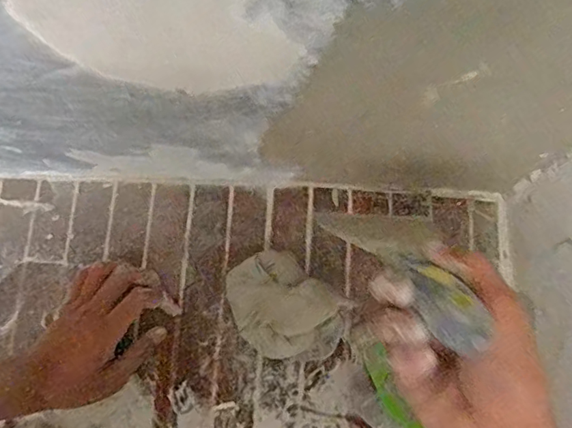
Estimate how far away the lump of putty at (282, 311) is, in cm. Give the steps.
Opposite edges: (228, 271), (332, 352)
Real size ~ 11.8 cm
Size in the image = sqrt((332 - 228)**2 + (352 - 271)**2) = 132 px
Focal length ~ 490 px
Depth = focal length * real size / size in the image = 490 * 11.8 / 132 = 43.8 cm
